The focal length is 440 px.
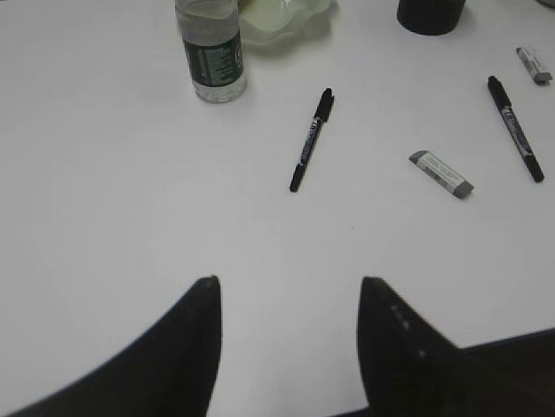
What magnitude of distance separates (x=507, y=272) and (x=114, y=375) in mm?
370

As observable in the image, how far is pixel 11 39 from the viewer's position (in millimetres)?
557

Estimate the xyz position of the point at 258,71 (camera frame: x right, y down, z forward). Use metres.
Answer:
(-0.022, -0.163, 0.514)

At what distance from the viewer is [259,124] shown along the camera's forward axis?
0.47 meters

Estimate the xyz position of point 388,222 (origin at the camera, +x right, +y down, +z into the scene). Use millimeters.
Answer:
(101, 13, 399)

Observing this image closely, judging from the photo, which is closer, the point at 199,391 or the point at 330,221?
the point at 199,391

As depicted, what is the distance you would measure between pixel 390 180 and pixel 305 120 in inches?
4.49

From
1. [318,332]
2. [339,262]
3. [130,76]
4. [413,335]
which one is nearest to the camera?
[413,335]

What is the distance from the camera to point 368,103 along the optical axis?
48.1cm

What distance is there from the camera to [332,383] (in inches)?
12.87

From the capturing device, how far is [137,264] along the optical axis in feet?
1.25

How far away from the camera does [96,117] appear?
0.48 metres

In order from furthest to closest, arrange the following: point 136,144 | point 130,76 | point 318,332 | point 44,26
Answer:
1. point 44,26
2. point 130,76
3. point 136,144
4. point 318,332

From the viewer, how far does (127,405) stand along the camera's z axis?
0.07 metres

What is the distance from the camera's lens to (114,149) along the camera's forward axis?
45.2cm

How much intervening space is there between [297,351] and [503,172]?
10.41 inches

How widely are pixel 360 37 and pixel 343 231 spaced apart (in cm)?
28.2

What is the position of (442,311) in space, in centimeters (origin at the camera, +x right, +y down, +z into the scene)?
(13.2, 8.2, 35.4)

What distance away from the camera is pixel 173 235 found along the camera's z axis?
1.299 ft

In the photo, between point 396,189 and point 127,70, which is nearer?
point 396,189

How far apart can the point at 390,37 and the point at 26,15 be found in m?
0.48

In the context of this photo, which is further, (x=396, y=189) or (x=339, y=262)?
(x=396, y=189)

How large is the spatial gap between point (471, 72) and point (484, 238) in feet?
0.73
